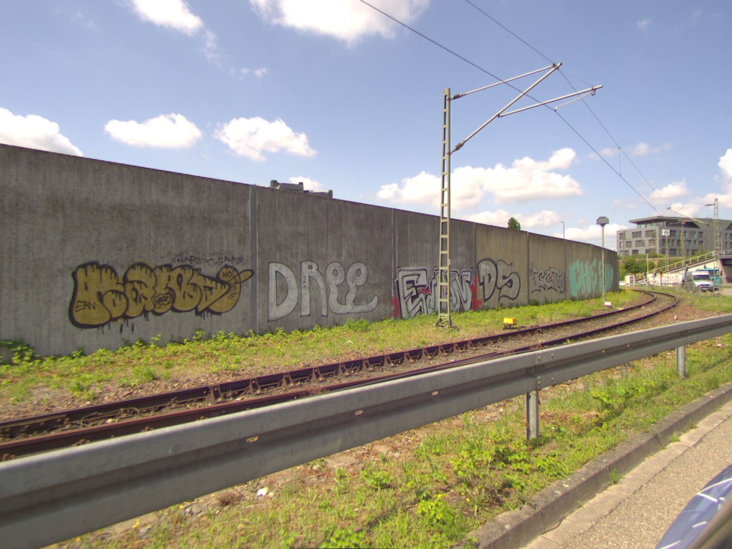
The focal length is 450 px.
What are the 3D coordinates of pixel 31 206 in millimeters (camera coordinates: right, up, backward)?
(-6631, 1297, -8718)

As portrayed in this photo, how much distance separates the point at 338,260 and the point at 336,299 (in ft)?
3.99

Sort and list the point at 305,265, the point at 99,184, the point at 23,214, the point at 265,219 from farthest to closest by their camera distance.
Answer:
the point at 305,265 → the point at 265,219 → the point at 99,184 → the point at 23,214

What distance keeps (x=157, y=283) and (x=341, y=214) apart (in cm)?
633

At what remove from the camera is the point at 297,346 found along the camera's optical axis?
10956 millimetres

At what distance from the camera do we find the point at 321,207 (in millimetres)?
14164

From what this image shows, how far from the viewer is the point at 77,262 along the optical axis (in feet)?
30.4

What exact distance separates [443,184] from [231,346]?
28.5ft

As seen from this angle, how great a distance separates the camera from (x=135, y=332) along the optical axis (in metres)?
10.1

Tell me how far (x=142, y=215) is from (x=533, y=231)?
20.9m

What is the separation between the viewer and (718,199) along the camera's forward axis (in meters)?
36.2

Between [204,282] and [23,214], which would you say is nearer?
[23,214]

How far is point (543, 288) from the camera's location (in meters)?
27.1

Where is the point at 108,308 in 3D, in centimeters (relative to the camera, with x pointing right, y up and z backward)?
(-563, -72, -972)

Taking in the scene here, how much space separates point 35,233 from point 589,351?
1204 centimetres

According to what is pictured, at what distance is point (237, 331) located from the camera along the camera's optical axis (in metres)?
12.0

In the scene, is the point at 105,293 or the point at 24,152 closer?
the point at 24,152

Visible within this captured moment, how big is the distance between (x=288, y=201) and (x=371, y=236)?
144 inches

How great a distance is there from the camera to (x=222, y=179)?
11.7 metres

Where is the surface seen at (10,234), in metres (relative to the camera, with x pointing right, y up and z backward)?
(-6.85, 0.75, -8.46)

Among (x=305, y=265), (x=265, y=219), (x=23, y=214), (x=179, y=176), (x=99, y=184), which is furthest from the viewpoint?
(x=305, y=265)

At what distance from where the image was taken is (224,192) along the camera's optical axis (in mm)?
11742
